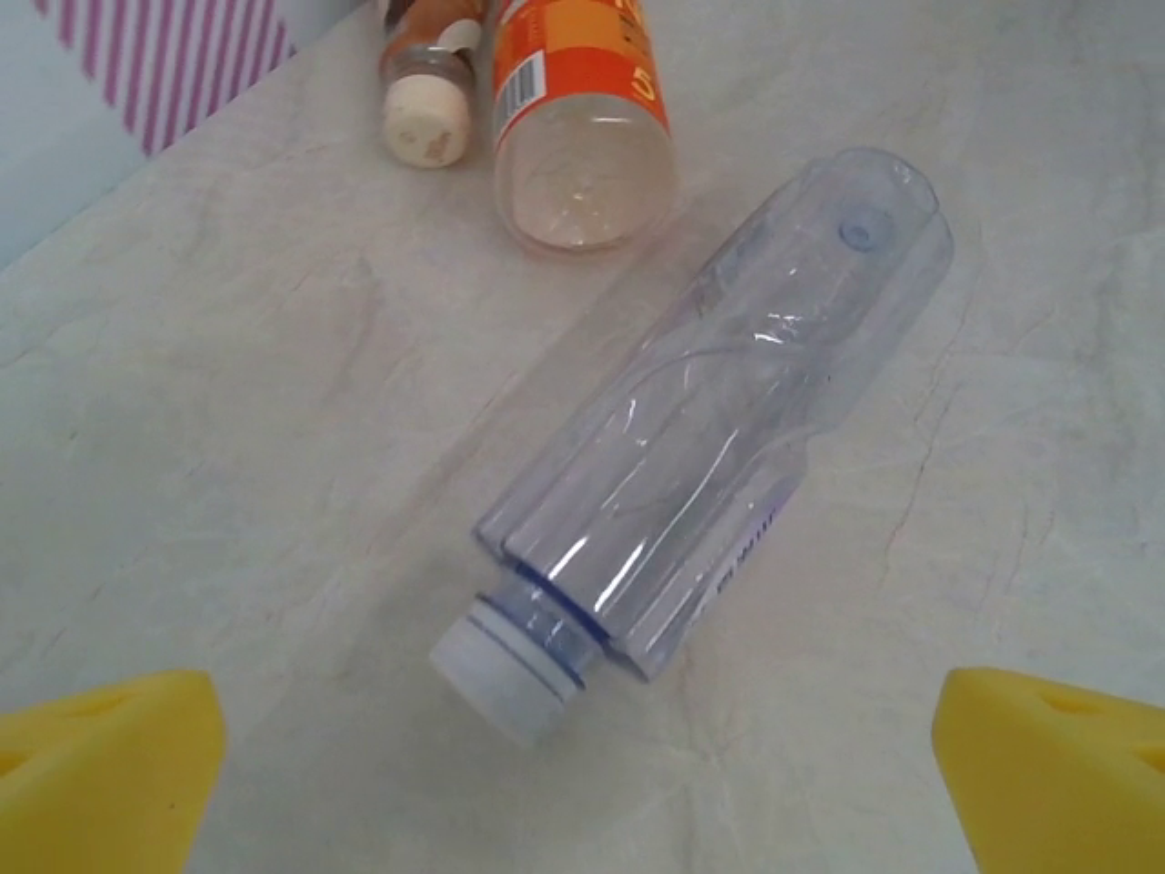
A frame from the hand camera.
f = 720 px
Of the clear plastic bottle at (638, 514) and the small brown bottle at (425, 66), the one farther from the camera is the small brown bottle.
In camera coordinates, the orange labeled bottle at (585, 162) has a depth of 8.6 inches.
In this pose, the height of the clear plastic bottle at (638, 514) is 2.1 inches.
